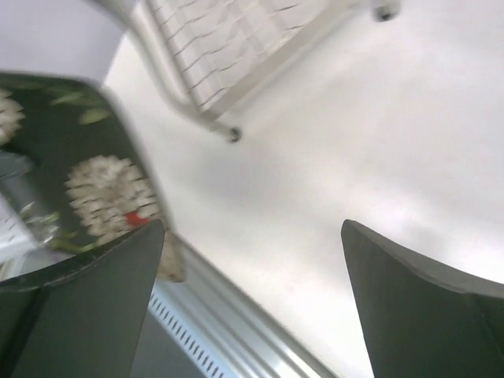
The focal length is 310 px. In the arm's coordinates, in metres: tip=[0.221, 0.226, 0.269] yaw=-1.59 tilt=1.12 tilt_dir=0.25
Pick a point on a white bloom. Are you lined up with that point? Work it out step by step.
White bloom: at (11, 114)
Spot straight below the gripper: (355, 238)
Error right in the picture ≈ -0.192 m
Error up in the picture ≈ 0.090 m
Picture right, in the arm's axes = (cos(yaw), sin(yaw)) = (cos(-1.59), sin(-1.59)) = (-0.019, -1.000)
Picture up, in the arm's axes = (-sin(yaw), cos(yaw)) = (1.000, -0.019)
Move = error right × picture right + error up × picture up = -0.192 × (-0.019, -1.000) + 0.090 × (1.000, -0.019) = (0.094, 0.190) m
Target = tip + move = (0.221, 0.226) + (0.094, 0.190) = (0.315, 0.416) m
Length of the move = √(0.094² + 0.190²) = 0.212 m
Lined up (within 0.02 m)? 0.212 ≥ 0.02, so no
